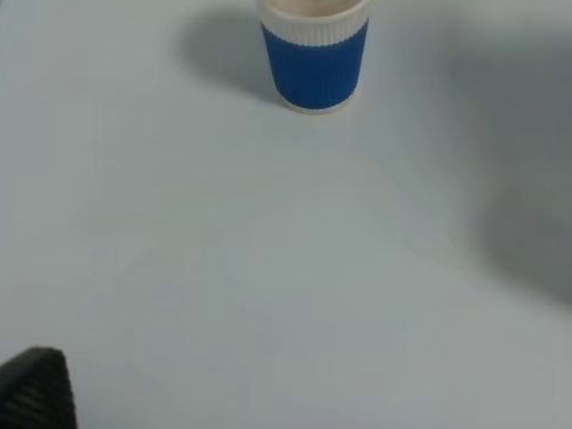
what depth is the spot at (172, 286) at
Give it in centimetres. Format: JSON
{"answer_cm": 37.2}
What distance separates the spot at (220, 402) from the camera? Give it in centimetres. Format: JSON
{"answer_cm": 32.9}
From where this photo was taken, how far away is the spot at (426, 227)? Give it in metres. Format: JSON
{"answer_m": 0.393}
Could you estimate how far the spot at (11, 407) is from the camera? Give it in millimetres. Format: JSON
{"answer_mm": 97}
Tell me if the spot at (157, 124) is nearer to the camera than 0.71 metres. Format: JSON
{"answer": true}
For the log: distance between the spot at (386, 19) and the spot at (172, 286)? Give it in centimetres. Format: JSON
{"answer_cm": 26.5}
